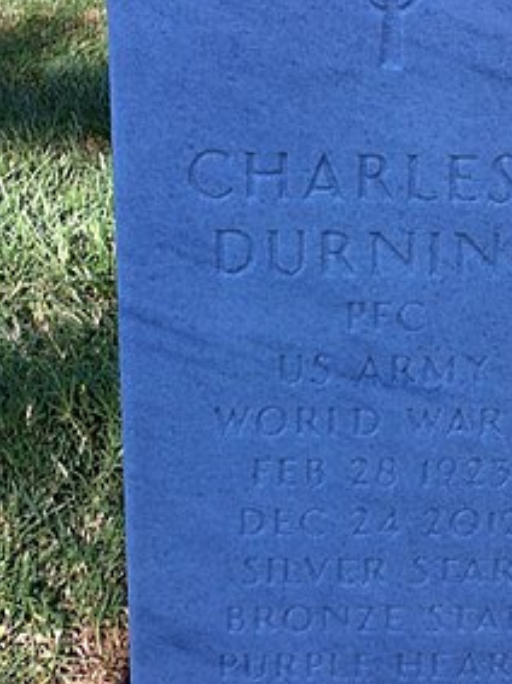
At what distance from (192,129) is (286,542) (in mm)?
587

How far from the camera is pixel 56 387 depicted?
3366 mm

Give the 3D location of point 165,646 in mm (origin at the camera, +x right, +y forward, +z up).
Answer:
(-126, 2166, -426)

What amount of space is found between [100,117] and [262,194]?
3.29m

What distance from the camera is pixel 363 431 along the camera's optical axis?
2063mm

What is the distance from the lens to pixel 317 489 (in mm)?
2094

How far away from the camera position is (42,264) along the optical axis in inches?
158

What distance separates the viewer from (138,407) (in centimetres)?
206

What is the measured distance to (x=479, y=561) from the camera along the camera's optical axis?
2.12 metres

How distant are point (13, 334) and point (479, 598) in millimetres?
1773

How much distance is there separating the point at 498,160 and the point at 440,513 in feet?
1.65

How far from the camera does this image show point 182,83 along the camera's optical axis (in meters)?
1.91

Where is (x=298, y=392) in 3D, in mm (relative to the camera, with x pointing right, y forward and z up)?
(56, 2041, -67)

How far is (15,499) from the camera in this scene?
2978 mm

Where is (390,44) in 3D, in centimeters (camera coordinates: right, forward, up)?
(16, 187, 36)

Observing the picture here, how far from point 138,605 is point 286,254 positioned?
21.5 inches

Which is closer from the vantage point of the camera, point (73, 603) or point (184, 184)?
point (184, 184)

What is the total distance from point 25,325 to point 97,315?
0.57 feet

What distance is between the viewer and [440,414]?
206 cm
